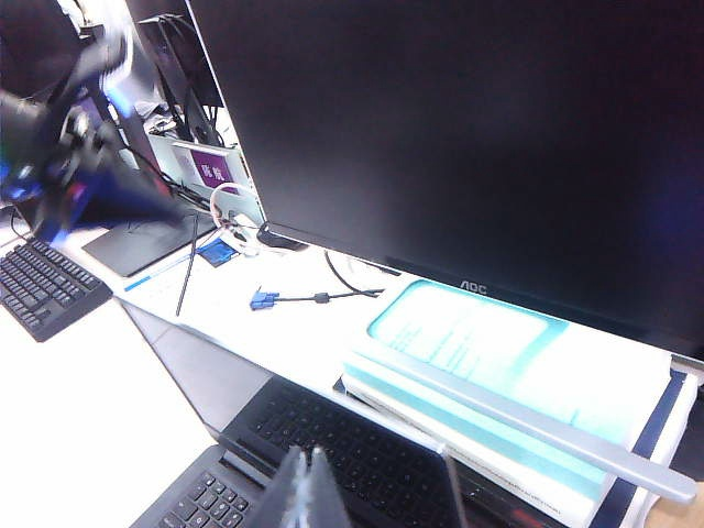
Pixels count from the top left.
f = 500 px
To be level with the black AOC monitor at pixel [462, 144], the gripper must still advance 268 mm.
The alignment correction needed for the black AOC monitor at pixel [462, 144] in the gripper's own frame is 73 mm right and 27 mm down.
